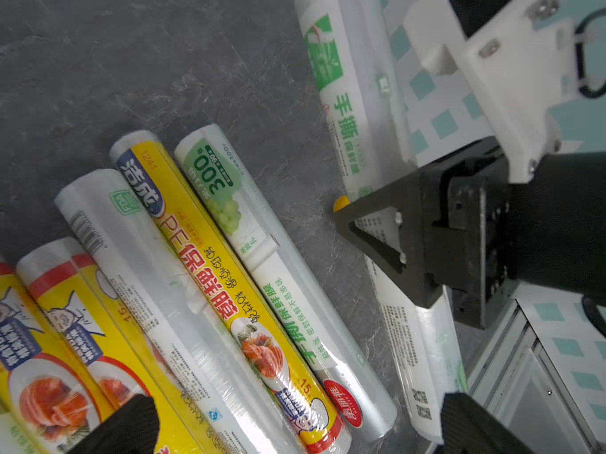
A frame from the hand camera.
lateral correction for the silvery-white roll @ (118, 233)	left
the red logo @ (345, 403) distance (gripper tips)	19.5 centimeters
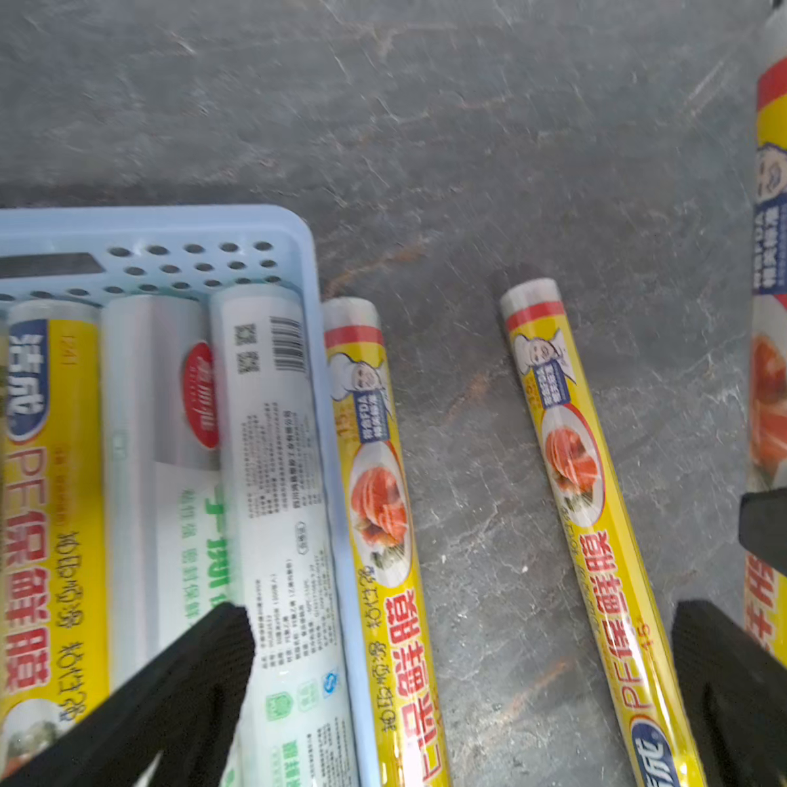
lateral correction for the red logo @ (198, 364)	left
